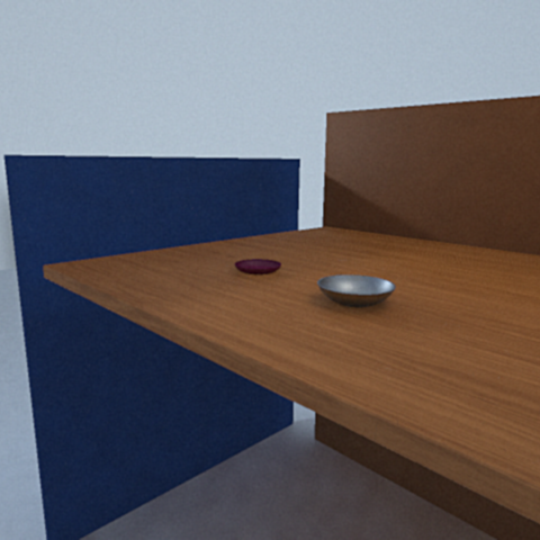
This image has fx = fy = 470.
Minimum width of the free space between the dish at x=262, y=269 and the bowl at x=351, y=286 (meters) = 0.17 m
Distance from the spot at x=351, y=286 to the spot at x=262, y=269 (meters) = 0.21 m
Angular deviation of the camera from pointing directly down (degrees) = 77 degrees
